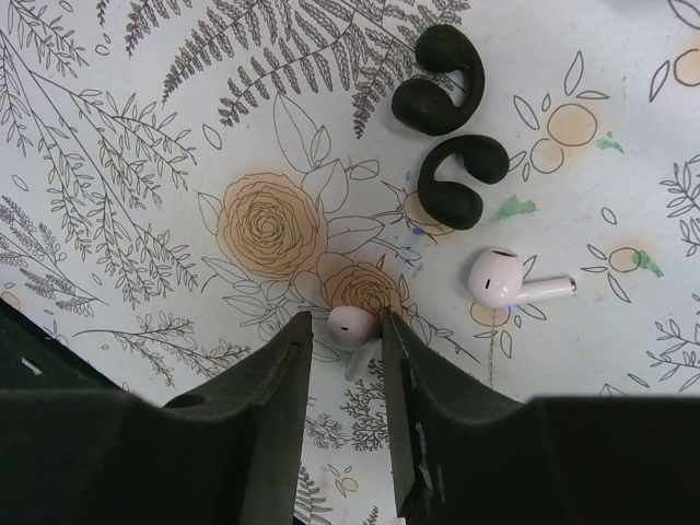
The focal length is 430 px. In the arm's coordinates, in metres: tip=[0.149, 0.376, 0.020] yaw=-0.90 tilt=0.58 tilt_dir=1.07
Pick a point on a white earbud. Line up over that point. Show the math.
White earbud: pixel (352, 325)
Going straight down, the gripper lands at: (346, 322)
Gap right in the image ~ 0.002 m
Gap up in the image ~ 0.000 m
Image right, in the arm's axes = (cos(yaw), sin(yaw)) = (cos(-0.90), sin(-0.90)) = (0.622, -0.783)
Image up, in the arm's axes = (-sin(yaw), cos(yaw)) = (0.783, 0.622)
Move = gap right * image right + gap up * image up = 0.002 * (0.622, -0.783) + 0.000 * (0.783, 0.622) = (0.001, -0.002) m
New position = tip + move = (0.149, 0.376) + (0.001, -0.002) = (0.150, 0.374) m
Distance to move = sqrt(0.001**2 + (-0.002)**2) = 0.002 m
Already lined up (within 0.02 m)? 0.002 < 0.02, so yes
